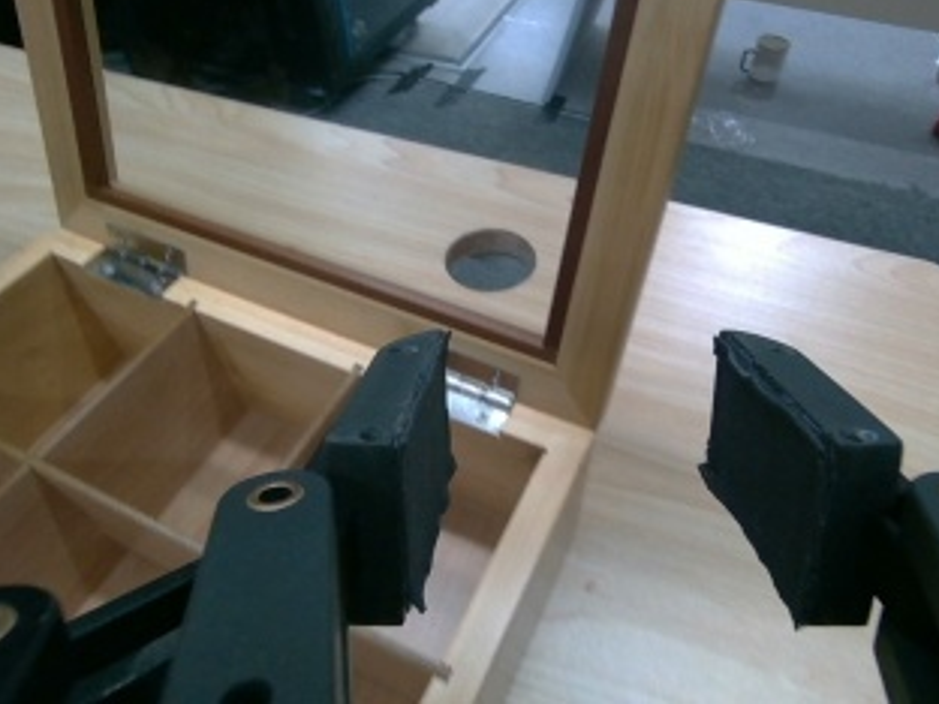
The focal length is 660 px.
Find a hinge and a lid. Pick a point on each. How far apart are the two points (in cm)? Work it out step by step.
Hinge: at (142, 263), depth ≈ 24.5 cm
Lid: at (320, 215), depth ≈ 22.7 cm
Offset in the image plane ≈ 7.5 cm
Depth offset = 24.5 − 22.7 = 1.8 cm
Straight-line distance = √(offset in the image plane² + depth offset²) = √(7.5² + 1.8²) = 7.7 cm
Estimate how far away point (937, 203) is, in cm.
146.0
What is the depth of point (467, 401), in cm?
21.0
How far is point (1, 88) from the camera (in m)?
0.457
